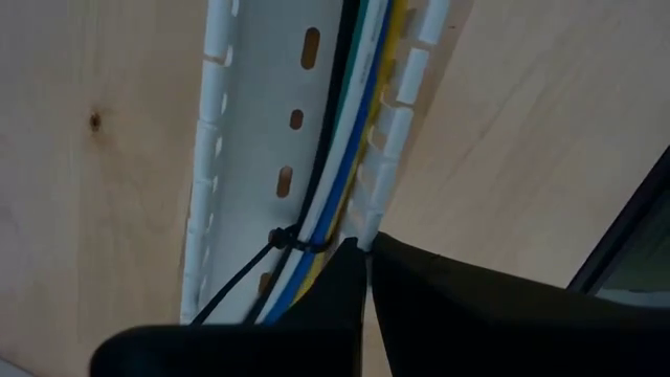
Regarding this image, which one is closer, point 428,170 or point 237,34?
point 237,34

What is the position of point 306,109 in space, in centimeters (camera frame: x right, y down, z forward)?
(-1.2, -3.1, 12.7)

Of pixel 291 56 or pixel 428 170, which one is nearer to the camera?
pixel 291 56

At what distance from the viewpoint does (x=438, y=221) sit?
15.3 cm

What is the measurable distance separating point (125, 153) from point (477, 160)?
0.141m

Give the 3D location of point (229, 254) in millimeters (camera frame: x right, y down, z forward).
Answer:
(-47, 27, 147)

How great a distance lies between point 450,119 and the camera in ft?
0.442

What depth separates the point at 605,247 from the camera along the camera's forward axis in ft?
0.549

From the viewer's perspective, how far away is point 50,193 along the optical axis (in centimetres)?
13.2

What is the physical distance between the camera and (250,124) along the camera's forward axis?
0.420ft

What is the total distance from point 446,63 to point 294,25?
5.7cm

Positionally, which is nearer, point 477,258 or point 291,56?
point 291,56

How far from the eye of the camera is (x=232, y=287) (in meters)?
0.151

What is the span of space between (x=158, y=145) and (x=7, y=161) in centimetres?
5.6

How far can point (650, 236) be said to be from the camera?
0.545ft

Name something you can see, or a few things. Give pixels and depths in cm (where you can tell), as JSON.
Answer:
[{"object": "black ziptie", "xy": [281, 239], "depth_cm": 14.2}, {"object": "white slotted channel", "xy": [251, 126], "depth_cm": 12.8}, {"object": "cables", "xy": [337, 157]}]

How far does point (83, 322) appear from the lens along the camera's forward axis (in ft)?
0.517

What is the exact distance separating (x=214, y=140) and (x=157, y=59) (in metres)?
0.033
